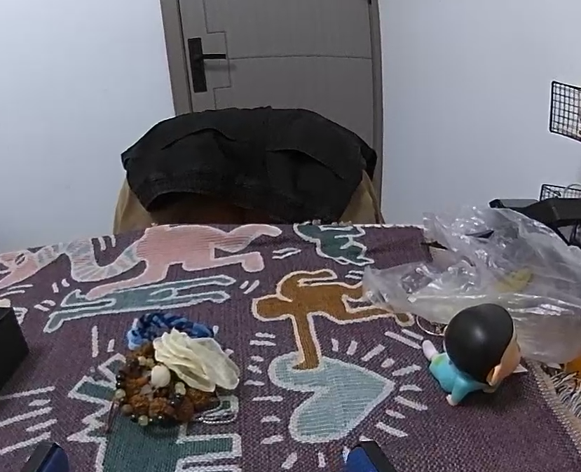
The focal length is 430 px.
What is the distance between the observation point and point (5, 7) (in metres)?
1.383

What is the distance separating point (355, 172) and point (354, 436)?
605 millimetres

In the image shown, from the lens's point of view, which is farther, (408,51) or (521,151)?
(408,51)

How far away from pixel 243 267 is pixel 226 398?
24.4 cm

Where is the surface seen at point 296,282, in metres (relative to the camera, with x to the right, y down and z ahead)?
(0.008, 0.057, 0.527)

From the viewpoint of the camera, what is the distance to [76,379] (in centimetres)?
36.1

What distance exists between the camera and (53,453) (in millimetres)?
87

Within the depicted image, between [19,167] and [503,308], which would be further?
[19,167]

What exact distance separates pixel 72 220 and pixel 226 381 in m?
1.764

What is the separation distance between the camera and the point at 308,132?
2.805 ft

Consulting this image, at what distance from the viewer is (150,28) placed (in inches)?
62.25

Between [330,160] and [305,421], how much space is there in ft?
1.926

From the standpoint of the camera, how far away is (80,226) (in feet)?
6.014

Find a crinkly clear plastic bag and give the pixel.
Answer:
(500,280)

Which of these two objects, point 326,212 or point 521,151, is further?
point 521,151

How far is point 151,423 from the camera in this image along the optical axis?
31.1 centimetres

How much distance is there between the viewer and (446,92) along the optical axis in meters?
1.299

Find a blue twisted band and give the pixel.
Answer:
[170,325]

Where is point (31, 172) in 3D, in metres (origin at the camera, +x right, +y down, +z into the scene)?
(-1.128, -0.342, 1.686)
